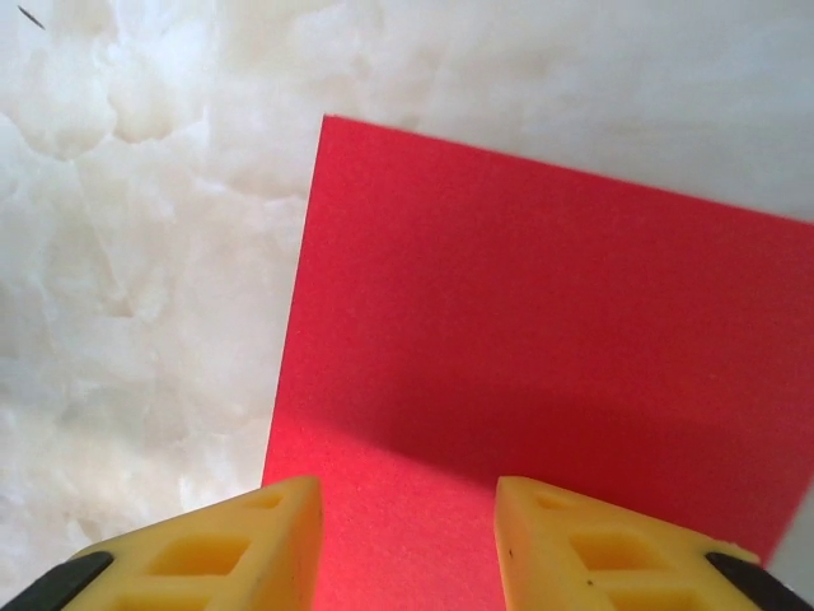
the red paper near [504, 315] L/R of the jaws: right
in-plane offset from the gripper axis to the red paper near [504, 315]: right 1.6cm, up 3.3cm
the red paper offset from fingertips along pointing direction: 1.0cm
